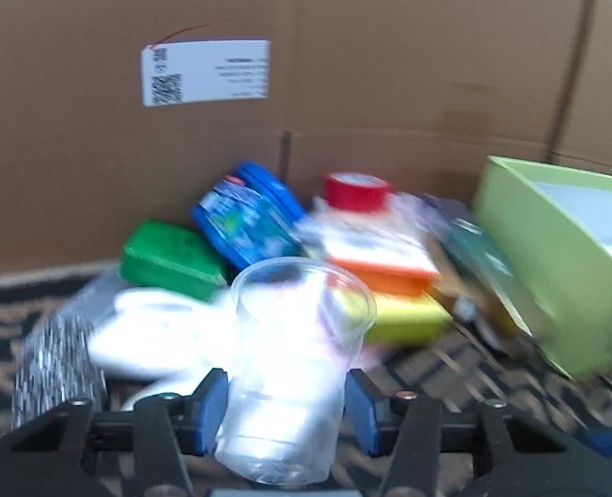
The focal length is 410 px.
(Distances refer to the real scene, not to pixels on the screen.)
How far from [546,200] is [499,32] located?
0.17 meters

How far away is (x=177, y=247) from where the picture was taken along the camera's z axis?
0.854 ft

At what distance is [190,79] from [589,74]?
0.45 meters

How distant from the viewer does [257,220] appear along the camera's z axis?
255 millimetres

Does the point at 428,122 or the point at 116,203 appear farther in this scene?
the point at 428,122

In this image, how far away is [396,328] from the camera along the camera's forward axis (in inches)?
8.85

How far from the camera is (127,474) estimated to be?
0.15 meters

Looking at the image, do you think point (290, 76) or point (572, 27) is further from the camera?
point (572, 27)

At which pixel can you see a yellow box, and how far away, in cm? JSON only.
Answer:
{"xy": [411, 321], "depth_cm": 22.5}

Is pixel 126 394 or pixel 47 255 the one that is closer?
pixel 126 394

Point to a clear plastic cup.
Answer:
[292, 362]

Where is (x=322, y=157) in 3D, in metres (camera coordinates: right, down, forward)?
(0.013, -0.071, 0.314)

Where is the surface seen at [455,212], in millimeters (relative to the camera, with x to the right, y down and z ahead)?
(122, -31, 320)

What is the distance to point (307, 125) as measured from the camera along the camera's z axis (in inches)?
11.55

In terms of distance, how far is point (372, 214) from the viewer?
28.4 centimetres

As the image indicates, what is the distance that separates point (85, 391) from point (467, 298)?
228mm

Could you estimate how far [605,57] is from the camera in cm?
37.1

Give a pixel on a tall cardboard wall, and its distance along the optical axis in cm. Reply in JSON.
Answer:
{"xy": [63, 87], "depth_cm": 20.7}

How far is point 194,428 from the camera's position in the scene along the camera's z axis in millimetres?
94

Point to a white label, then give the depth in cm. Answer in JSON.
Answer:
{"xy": [207, 71], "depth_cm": 24.1}

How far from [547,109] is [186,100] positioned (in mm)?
382
